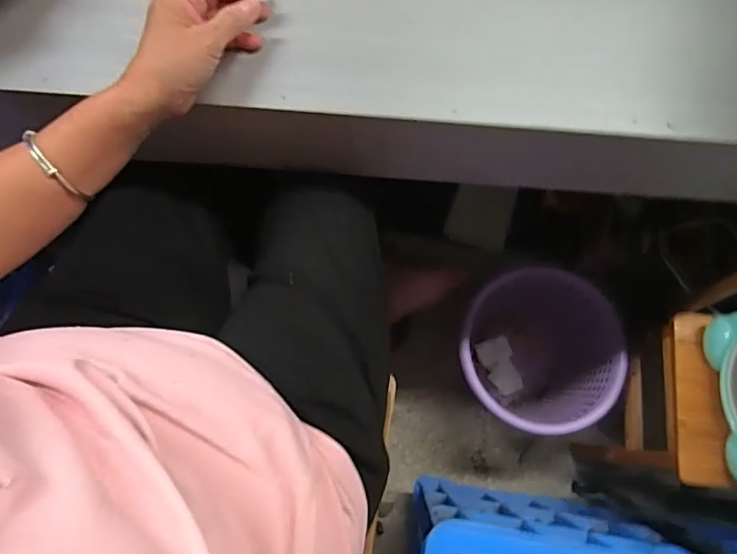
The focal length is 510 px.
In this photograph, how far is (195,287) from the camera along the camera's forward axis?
0.630 m

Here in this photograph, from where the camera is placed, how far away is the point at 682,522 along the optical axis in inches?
35.09

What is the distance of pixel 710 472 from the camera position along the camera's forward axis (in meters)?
0.631

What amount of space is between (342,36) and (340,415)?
0.342 m

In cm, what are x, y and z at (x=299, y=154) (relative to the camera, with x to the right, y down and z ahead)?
(-6.9, -12.5, 52.3)

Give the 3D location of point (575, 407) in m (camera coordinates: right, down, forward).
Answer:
(0.355, 0.223, 0.844)

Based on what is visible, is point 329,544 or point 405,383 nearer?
point 329,544

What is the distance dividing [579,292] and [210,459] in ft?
2.381

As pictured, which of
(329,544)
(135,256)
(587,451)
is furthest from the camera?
(587,451)

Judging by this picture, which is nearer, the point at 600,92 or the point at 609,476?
the point at 600,92

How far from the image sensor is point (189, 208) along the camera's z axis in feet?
1.953

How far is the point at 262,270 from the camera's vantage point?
19.72 inches

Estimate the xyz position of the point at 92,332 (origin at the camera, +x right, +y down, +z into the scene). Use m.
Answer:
(-0.211, 0.043, 0.413)

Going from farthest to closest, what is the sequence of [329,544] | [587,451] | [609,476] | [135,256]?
1. [609,476]
2. [587,451]
3. [135,256]
4. [329,544]

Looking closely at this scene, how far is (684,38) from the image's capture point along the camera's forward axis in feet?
1.457

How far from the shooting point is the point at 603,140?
43.1 cm

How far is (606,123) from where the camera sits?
16.94 inches

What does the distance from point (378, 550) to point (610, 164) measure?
0.869m

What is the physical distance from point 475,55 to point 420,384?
767 mm

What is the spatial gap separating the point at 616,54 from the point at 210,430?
0.466 meters

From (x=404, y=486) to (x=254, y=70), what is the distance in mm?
855

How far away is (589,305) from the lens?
89.0 centimetres

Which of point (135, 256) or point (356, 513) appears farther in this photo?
point (135, 256)
